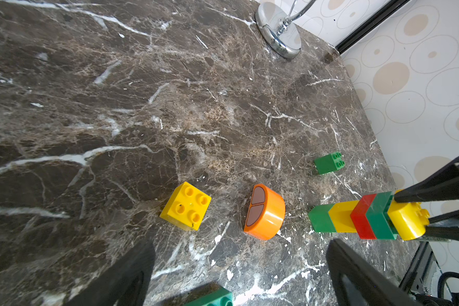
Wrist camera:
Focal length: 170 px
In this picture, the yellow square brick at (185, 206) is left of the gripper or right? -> left
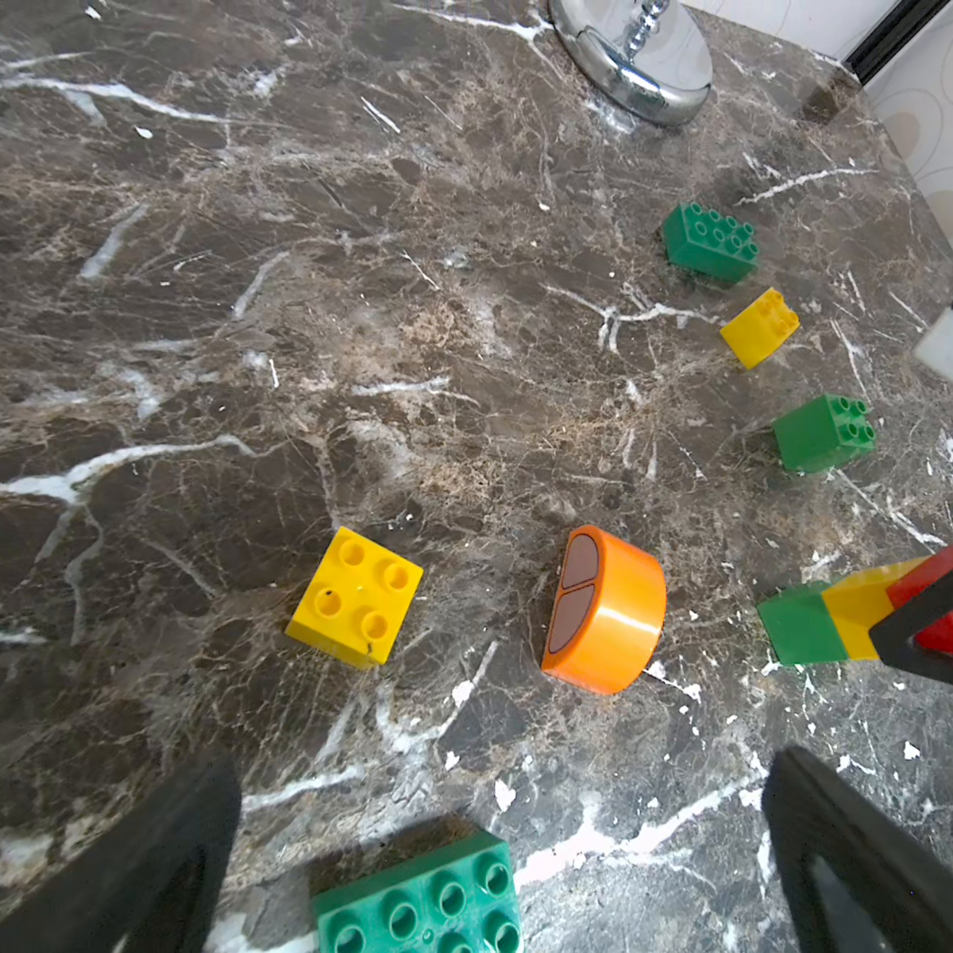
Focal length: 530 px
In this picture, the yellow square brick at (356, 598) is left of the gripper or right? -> left
